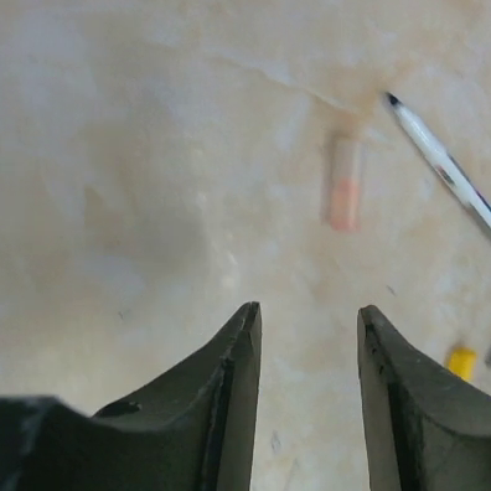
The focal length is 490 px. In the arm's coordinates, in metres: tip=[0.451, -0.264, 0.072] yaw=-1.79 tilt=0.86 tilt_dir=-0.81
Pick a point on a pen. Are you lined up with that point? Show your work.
Pen: at (424, 140)
Spot straight below the gripper: (241, 283)
Offset right in the picture ≈ 0.089 m
Offset up in the picture ≈ 0.057 m
Picture right, in the arm's axes = (cos(yaw), sin(yaw)) = (cos(-1.79), sin(-1.79)) = (-0.217, -0.976)
Picture up, in the arm's axes = (-sin(yaw), cos(yaw)) = (0.976, -0.217)
Move = offset right * picture right + offset up * picture up = 0.089 * (-0.217, -0.976) + 0.057 * (0.976, -0.217) = (0.036, -0.099) m
Goal = tip + move = (0.451, -0.264) + (0.036, -0.099) = (0.487, -0.363) m
Length of the move = sqrt(0.036^2 + (-0.099)^2) = 0.105 m
Lined up (within 0.02 m)? 0.105 >= 0.02, so no
